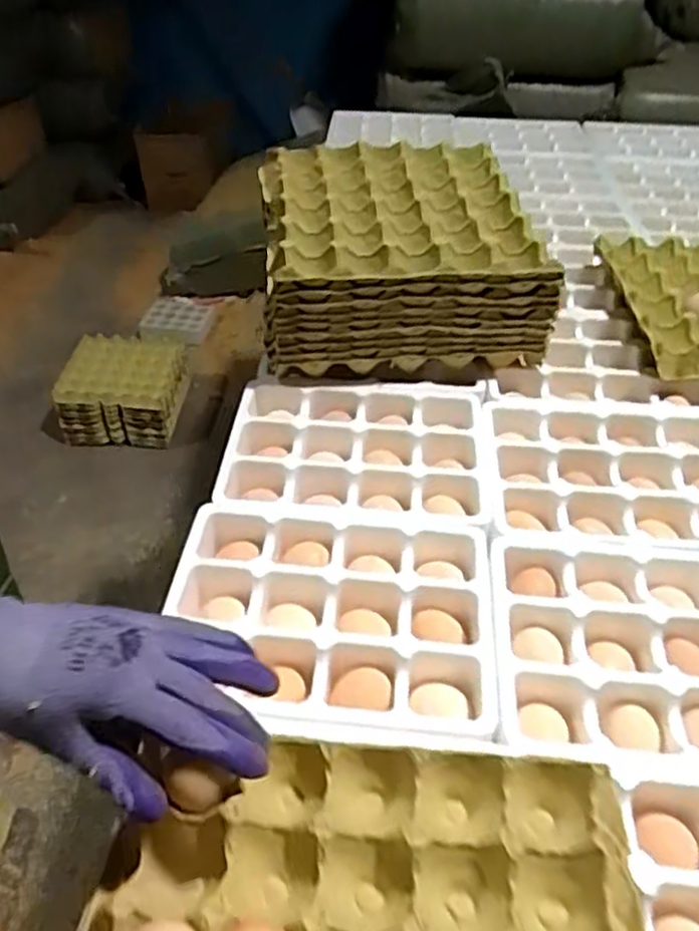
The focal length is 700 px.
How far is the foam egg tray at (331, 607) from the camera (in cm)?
54.8
